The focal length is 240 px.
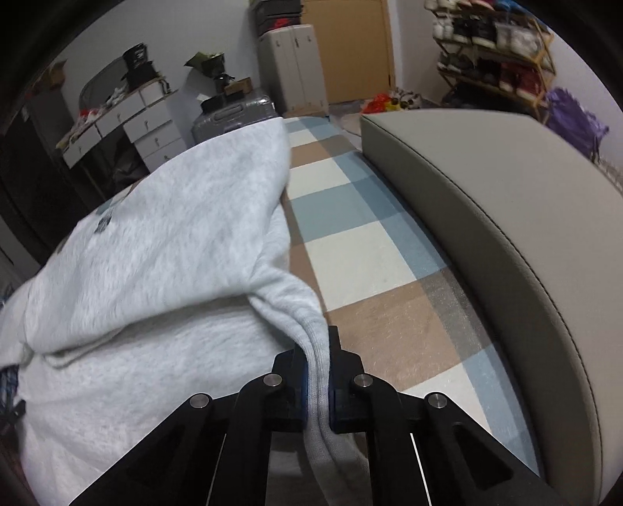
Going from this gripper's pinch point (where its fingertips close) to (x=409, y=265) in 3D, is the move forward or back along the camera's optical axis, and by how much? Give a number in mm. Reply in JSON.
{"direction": "forward", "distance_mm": 29}

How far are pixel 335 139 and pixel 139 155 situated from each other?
1.756 meters

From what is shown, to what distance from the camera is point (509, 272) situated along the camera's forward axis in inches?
3.94

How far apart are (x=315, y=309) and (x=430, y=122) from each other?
21.9 centimetres

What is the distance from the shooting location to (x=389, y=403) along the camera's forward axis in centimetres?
6.6

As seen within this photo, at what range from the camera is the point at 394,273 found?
15.6 centimetres

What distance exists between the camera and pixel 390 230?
0.179 metres

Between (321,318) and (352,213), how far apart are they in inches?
4.27

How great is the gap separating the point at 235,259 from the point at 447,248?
0.477 feet

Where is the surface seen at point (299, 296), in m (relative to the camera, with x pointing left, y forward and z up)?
(0.009, 0.124, -0.013)

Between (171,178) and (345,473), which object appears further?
(171,178)

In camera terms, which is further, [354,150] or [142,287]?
[354,150]

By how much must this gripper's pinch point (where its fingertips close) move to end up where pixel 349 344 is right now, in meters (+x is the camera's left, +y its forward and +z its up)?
(-0.018, 0.004, -0.005)

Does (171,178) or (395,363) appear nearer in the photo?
(395,363)

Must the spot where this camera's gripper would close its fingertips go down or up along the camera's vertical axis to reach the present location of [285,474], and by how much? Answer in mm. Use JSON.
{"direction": "down", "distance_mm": 65}

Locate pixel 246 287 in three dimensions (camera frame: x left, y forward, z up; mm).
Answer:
(41, 136, -9)

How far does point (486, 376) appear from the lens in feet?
0.343

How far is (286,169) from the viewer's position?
21.5cm

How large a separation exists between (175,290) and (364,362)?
0.125 m

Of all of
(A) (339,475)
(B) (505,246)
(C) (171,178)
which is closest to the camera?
(A) (339,475)

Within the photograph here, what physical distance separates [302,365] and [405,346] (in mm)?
66

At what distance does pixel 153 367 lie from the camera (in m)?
0.127

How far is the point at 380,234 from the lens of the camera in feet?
0.584

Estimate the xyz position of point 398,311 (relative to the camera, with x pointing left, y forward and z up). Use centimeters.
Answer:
(-5.0, 14.0, -2.4)

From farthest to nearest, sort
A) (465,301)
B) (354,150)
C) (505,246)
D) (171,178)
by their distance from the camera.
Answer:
(354,150)
(171,178)
(465,301)
(505,246)

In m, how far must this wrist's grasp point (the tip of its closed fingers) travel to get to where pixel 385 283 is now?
0.057

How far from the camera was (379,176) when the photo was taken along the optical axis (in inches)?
8.83
